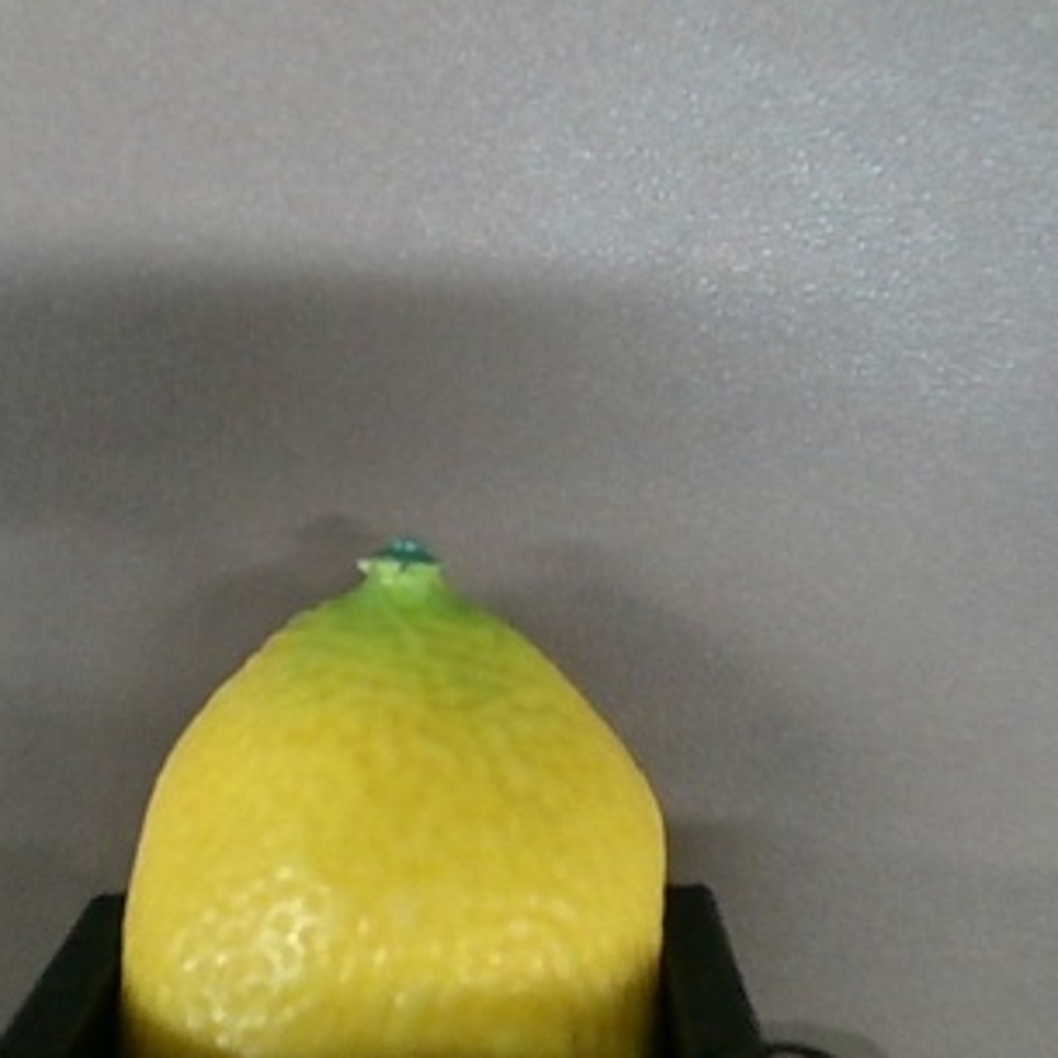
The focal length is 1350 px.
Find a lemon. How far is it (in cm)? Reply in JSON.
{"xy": [393, 955], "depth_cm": 11.9}
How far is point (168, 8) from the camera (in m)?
0.16
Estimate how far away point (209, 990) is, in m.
0.12
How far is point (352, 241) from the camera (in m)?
0.17
